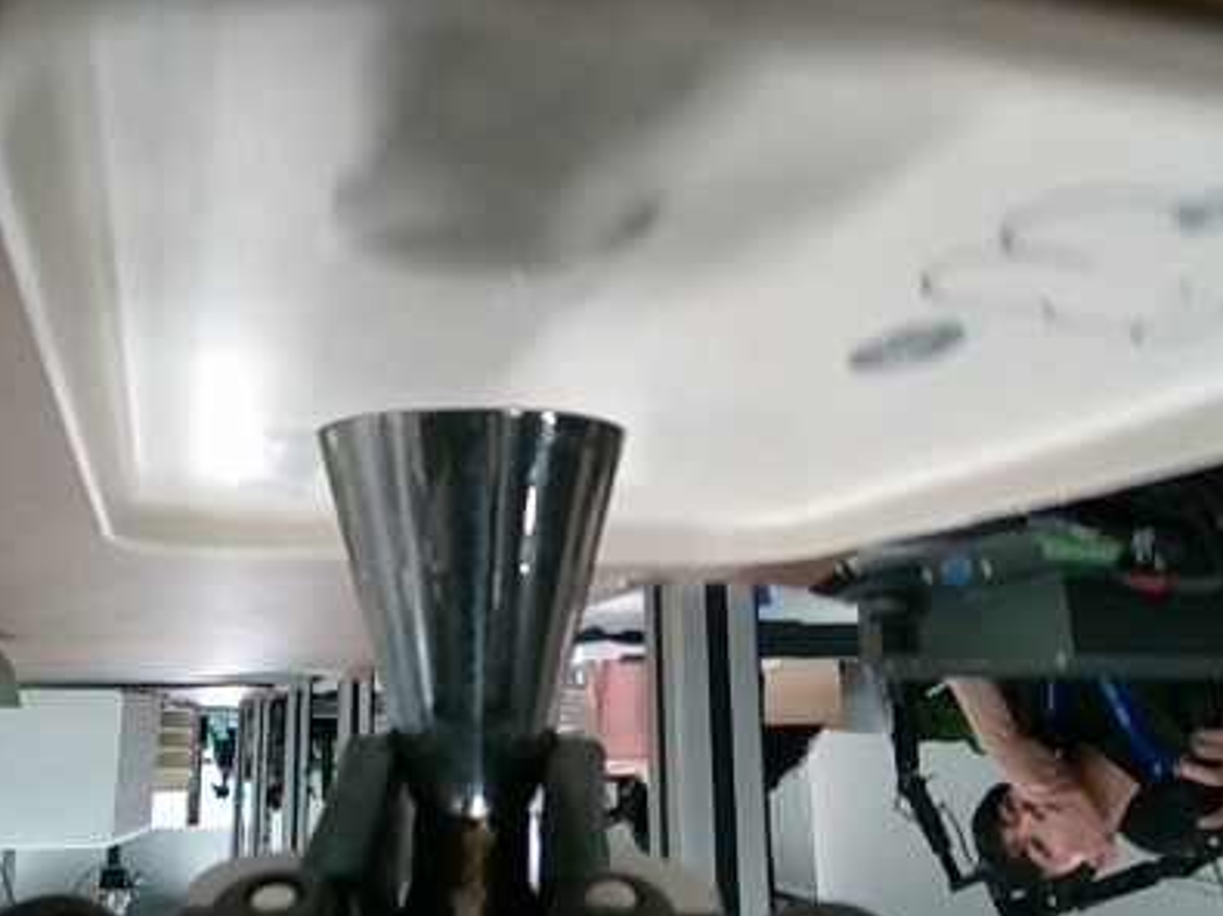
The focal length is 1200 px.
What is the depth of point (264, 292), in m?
0.178
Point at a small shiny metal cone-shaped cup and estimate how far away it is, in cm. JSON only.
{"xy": [469, 512], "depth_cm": 13.8}
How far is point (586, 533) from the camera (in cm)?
14.7
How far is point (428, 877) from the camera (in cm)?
14.1
